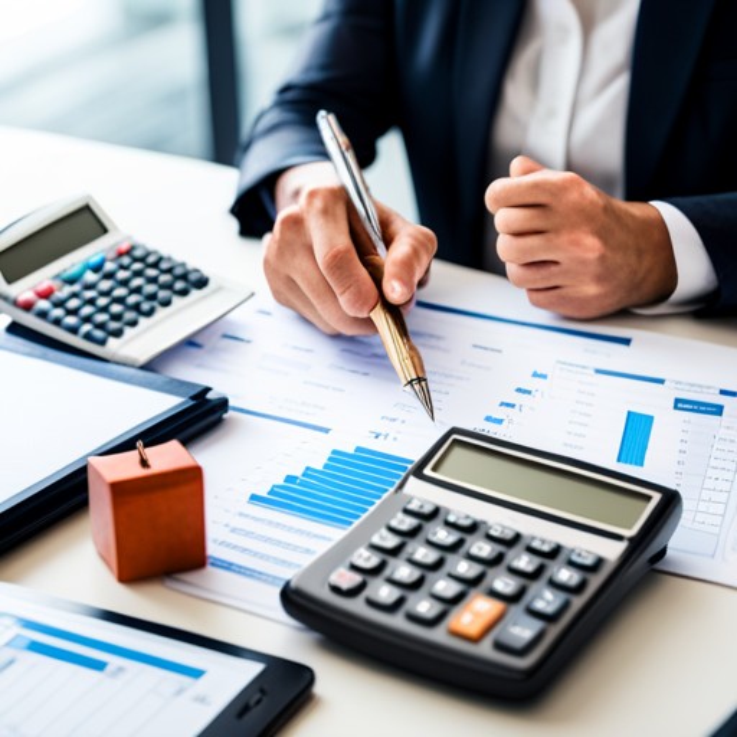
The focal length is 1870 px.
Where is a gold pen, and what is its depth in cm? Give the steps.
Position in the image: (374, 268)
Edges: (328, 112), (432, 418)
Apparent size = √((432 − 328)² + (418 − 112)²) = 323 px
True size ≈ 14.8 cm
Depth = focal length × true size ÷ apparent size = 1870 × 14.8 ÷ 323 = 85.7 cm
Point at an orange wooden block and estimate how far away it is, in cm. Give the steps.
Position in the image: (147, 511)
Edges: (141, 448), (156, 575)
Apparent size = √((156 − 141)² + (575 − 448)²) = 128 px
True size ≈ 4.8 cm
Depth = focal length × true size ÷ apparent size = 1870 × 4.8 ÷ 128 = 70.1 cm
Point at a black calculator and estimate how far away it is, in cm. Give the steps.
Position in the image: (485, 563)
Edges: (292, 615), (678, 514)
Apparent size = √((678 − 292)² + (615 − 514)²) = 399 px
True size ≈ 14.9 cm
Depth = focal length × true size ÷ apparent size = 1870 × 14.9 ÷ 399 = 69.8 cm
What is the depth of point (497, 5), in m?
1.067
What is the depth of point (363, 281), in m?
0.859
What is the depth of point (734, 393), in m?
0.845
